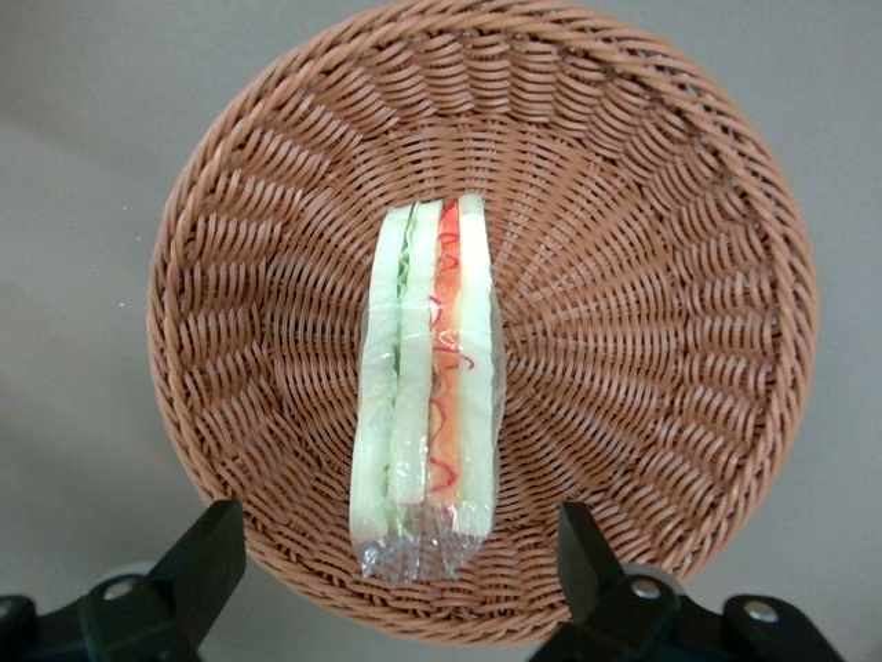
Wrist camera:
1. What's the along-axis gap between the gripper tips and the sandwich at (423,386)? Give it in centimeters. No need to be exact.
3 cm
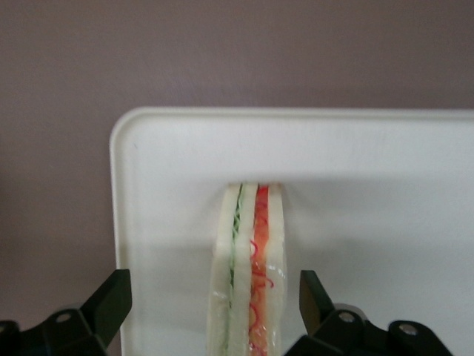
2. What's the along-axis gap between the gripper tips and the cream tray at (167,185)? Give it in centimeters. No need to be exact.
10 cm
